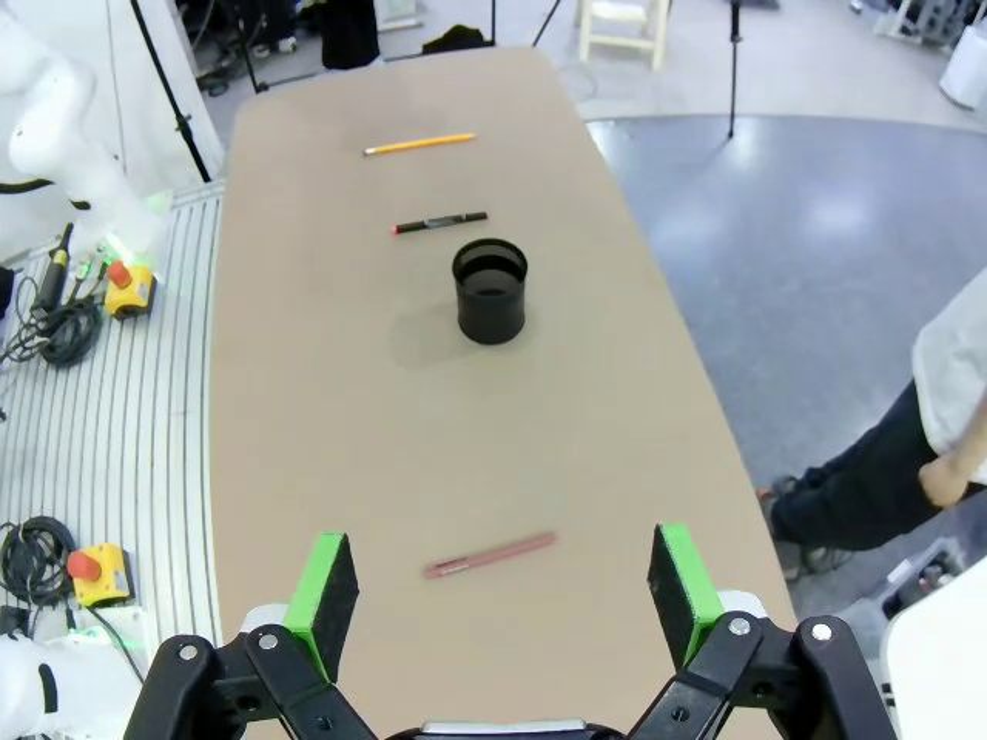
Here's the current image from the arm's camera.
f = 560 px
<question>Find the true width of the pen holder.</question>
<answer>about 7.1 centimeters</answer>
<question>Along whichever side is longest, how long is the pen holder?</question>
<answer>about 12.2 centimeters</answer>
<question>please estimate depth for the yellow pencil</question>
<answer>about 83.7 centimeters</answer>
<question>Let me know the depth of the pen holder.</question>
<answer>about 62.8 centimeters</answer>
